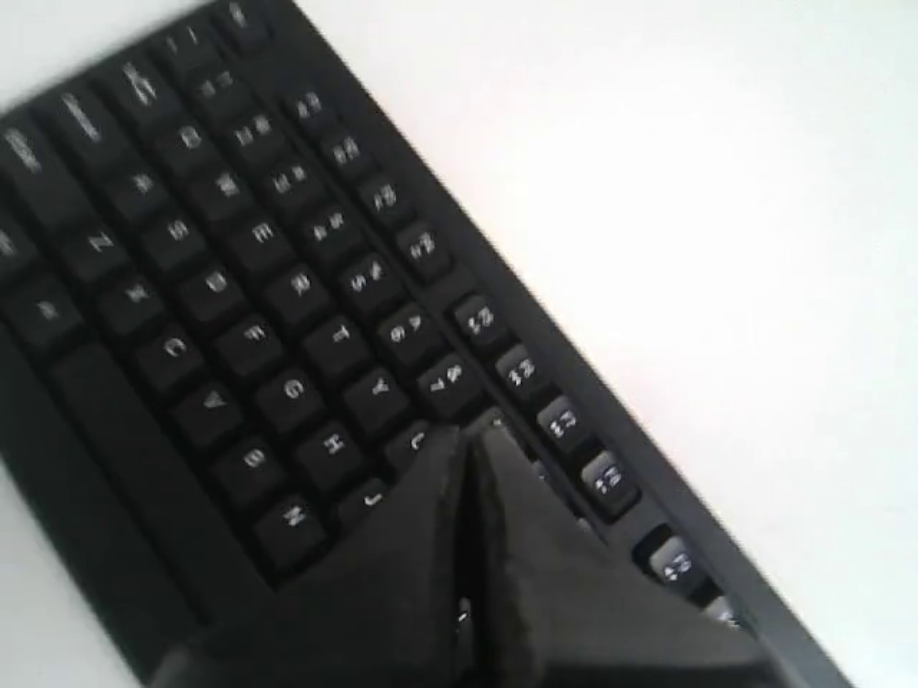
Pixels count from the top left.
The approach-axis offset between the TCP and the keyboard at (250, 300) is 3.6 in.
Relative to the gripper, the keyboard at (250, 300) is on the left.
